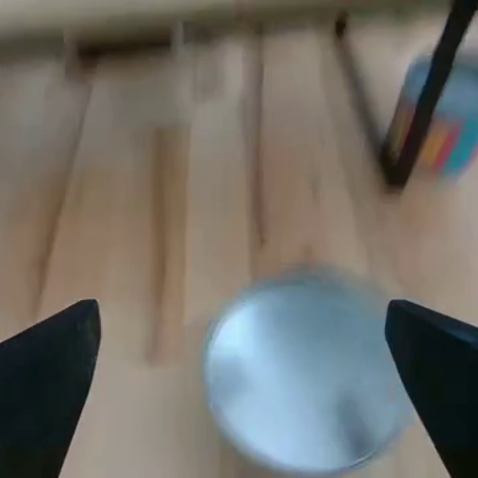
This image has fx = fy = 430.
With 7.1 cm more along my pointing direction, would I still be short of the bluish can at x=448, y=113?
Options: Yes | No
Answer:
Yes
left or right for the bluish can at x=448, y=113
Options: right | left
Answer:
right
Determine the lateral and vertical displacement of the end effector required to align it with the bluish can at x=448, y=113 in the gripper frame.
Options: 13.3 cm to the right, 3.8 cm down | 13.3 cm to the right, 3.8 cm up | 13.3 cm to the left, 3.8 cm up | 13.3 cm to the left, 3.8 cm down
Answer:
13.3 cm to the right, 3.8 cm up
